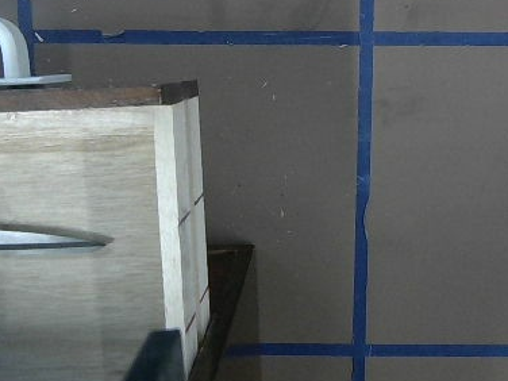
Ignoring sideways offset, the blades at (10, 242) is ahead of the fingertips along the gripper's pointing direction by 17.8 centimeters.
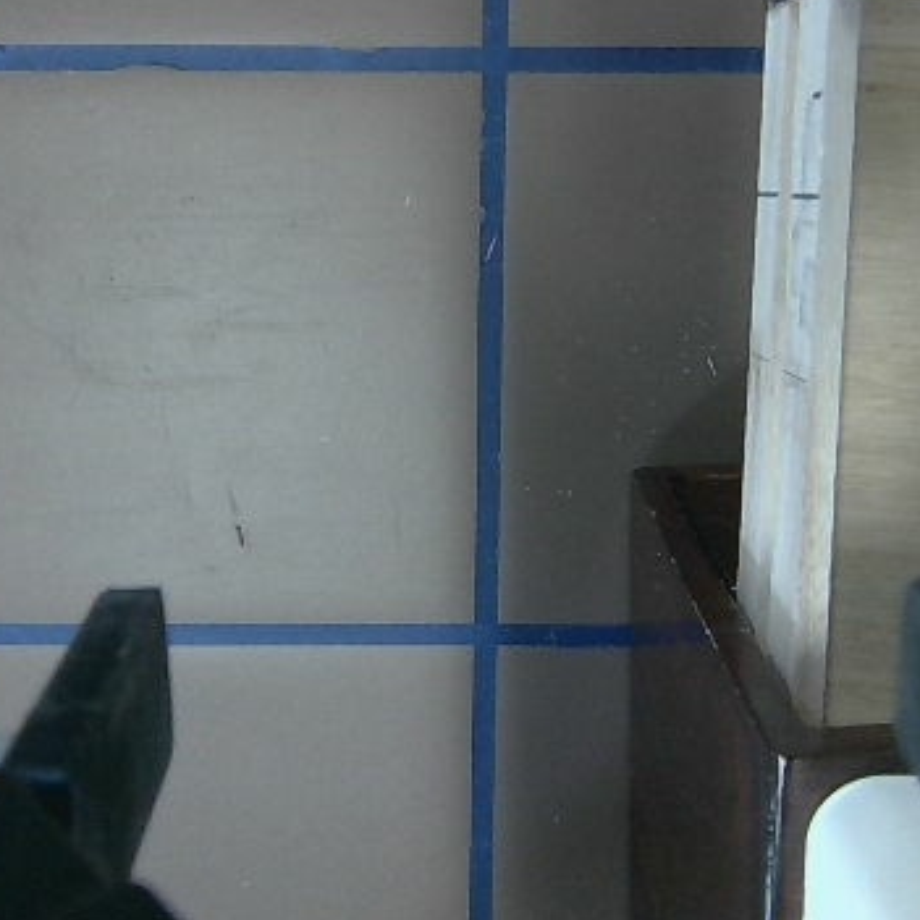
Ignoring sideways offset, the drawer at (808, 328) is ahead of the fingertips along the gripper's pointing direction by 17.1 centimeters.
